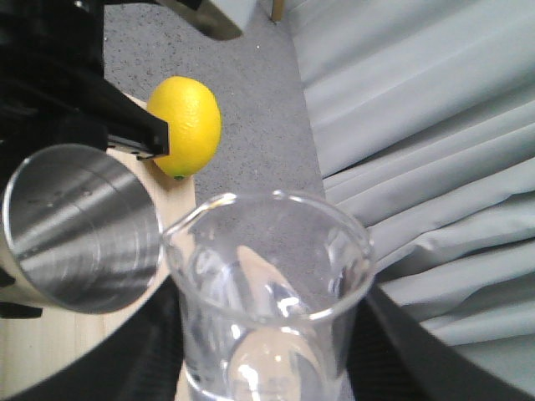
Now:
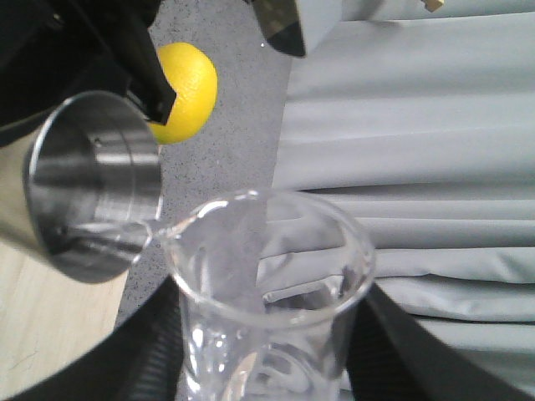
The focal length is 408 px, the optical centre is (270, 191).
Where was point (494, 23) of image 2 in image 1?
out of view
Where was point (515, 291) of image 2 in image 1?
out of view
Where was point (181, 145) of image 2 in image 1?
[214, 169]
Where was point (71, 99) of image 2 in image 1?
moved
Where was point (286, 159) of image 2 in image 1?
[324, 142]
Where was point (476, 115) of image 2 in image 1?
[499, 16]
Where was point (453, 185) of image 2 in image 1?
[503, 96]
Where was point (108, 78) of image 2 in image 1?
[76, 137]
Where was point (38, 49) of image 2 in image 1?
moved
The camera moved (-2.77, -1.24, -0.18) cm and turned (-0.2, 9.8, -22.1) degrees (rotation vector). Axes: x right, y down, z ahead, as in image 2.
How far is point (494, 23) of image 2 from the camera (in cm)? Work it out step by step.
Match in image 1: out of view, so can't triangulate
Depth by eye ≈ 69.5 cm
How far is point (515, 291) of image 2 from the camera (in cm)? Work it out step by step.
Match in image 1: out of view, so can't triangulate
Depth by eye ≈ 53.5 cm
